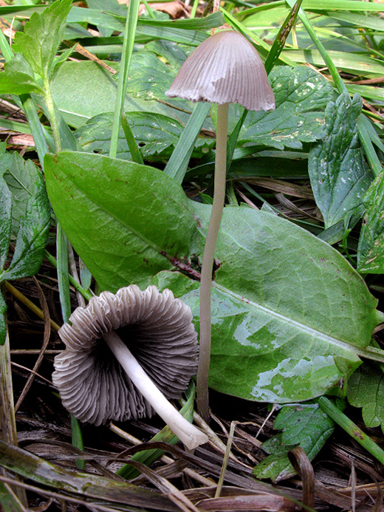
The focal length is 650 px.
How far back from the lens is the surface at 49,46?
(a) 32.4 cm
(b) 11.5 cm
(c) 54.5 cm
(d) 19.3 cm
(d)
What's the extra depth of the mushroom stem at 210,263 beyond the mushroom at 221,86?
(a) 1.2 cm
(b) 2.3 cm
(b)
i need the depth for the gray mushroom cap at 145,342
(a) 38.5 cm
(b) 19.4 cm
(b)
